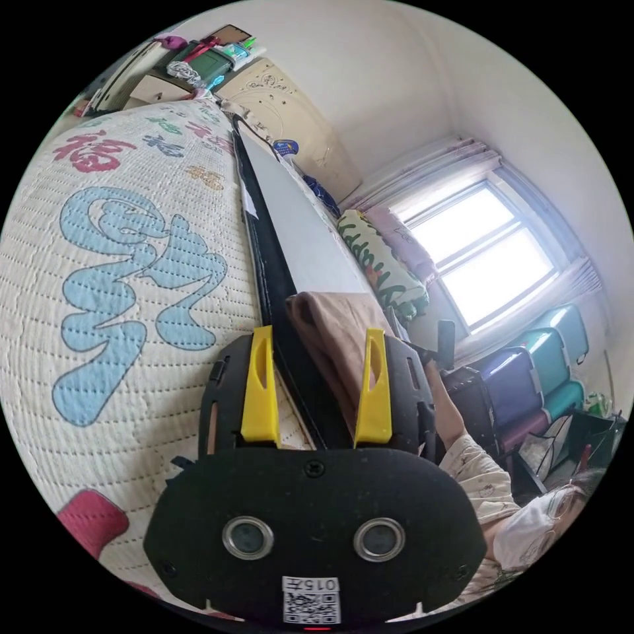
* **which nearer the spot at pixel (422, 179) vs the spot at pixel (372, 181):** the spot at pixel (422, 179)
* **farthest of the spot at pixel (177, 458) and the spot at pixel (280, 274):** the spot at pixel (280, 274)
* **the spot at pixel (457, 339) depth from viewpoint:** 1.4 m
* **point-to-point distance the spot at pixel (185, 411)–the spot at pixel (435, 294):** 2.0 m
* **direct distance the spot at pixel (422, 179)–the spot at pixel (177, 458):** 2.7 m
